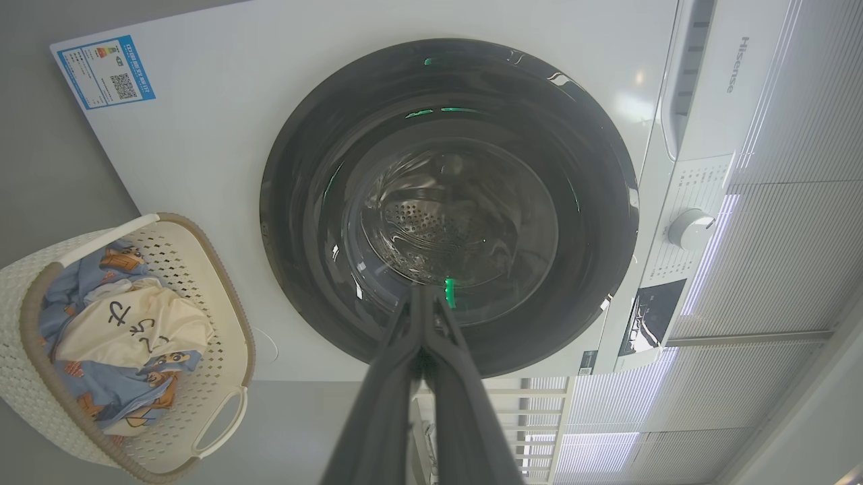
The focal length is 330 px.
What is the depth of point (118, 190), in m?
0.456
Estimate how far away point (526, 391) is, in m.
1.897
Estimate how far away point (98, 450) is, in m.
0.332
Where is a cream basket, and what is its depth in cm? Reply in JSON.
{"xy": [216, 377], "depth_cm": 50.7}
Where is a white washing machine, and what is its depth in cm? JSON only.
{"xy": [222, 101], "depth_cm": 37.4}
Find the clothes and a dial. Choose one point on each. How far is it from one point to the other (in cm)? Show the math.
Clothes: pixel (129, 337), depth ≈ 39.1 cm
Dial: pixel (688, 228), depth ≈ 42.6 cm
Offset across the image ≈ 72.0 cm
Depth offset = 42.6 - 39.1 = 3.5 cm
Distance = √(offset across the image² + depth offset²) = √(72.0² + 3.5²) = 72.1 cm
